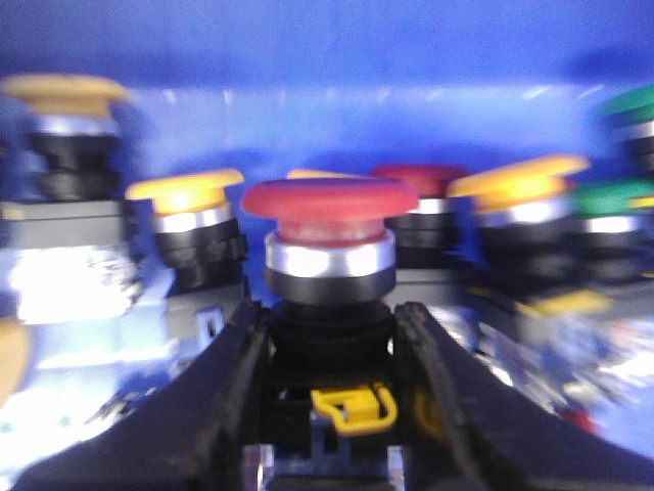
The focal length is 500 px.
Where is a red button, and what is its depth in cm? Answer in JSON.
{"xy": [325, 212], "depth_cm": 10.1}
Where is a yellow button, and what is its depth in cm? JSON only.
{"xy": [191, 193], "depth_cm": 17.1}
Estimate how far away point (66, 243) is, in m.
0.17
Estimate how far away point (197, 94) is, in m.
0.21
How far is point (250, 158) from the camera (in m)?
0.21
